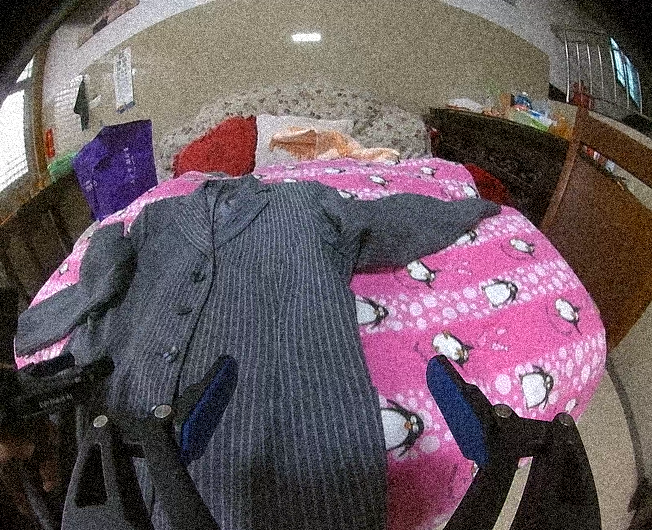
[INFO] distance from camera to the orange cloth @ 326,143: 30 in.
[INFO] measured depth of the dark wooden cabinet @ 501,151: 26 in.
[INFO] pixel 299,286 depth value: 12 in.
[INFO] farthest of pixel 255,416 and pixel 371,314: Pixel 371,314.
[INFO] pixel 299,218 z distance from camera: 15 in.
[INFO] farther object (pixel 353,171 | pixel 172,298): Pixel 353,171.
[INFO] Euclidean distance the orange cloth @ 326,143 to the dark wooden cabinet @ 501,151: 26 in.
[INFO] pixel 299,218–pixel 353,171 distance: 10 in.
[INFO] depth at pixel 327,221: 15 in.
